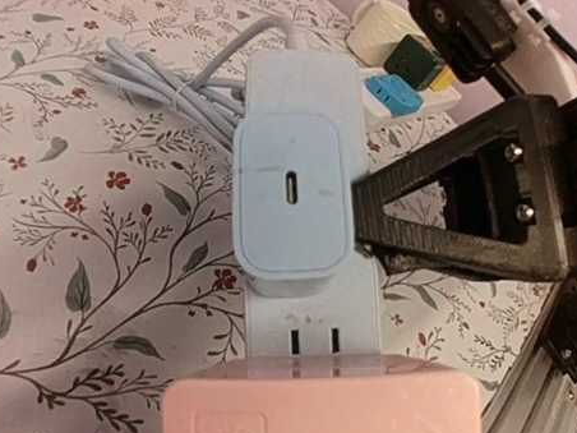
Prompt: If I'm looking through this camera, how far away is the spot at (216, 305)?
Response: Approximately 9.7 inches.

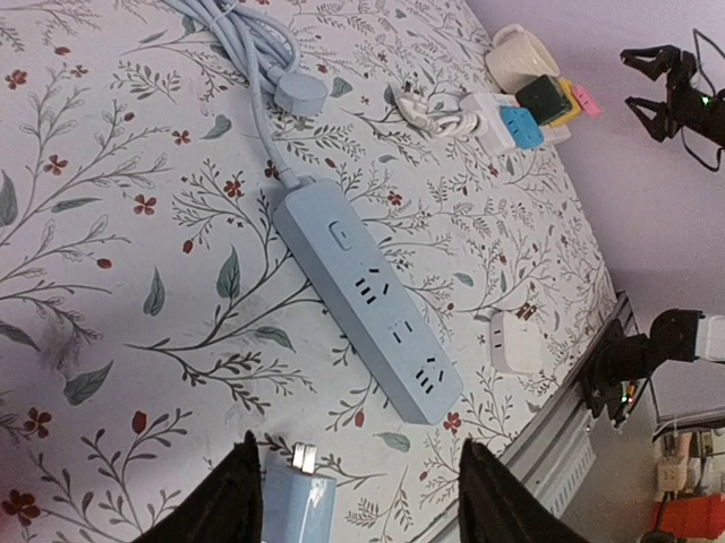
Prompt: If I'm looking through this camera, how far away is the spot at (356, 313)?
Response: Approximately 8.8 inches.

